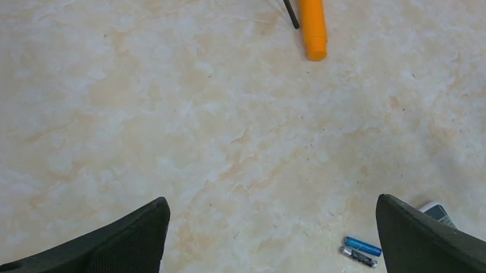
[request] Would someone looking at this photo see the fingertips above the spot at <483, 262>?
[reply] yes
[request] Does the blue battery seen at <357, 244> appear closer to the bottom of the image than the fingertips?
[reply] yes
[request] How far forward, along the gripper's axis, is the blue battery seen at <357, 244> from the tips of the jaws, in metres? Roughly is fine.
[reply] approx. 0.10 metres
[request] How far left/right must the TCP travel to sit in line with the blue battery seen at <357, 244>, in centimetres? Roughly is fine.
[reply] 9 centimetres to the right
